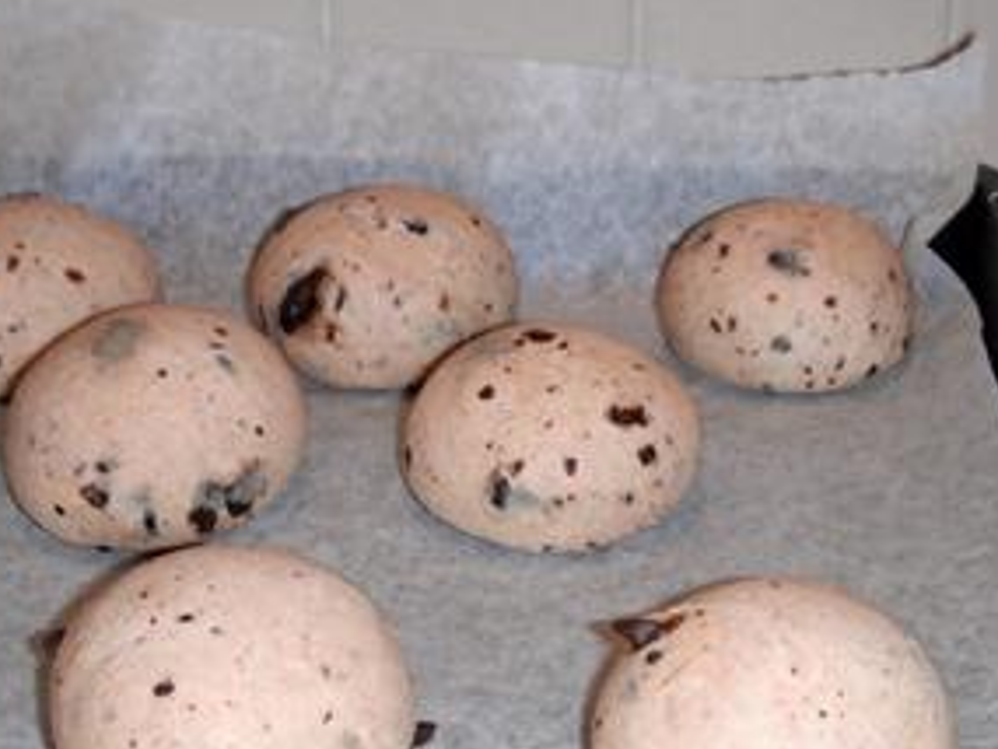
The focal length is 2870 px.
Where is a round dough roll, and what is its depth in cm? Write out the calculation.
Position in the image: (229, 708)
Edge pixels: (50, 712), (411, 705)
Apparent size = √((411 - 50)² + (712 - 705)²) = 361 px
Actual size ≈ 7.3 cm
Depth = focal length × actual size / apparent size = 2870 × 7.3 / 361 = 58.0 cm
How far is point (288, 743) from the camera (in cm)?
57.7
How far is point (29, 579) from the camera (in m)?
0.679
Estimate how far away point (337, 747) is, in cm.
58.2
